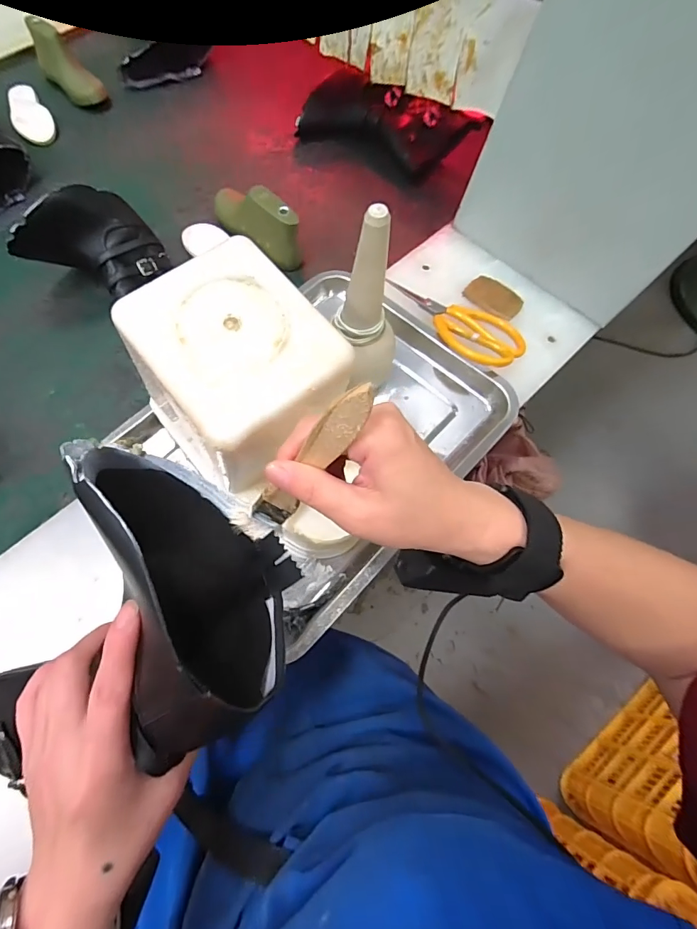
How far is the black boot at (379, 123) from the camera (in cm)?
66.5
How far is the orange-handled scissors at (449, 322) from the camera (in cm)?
49.8
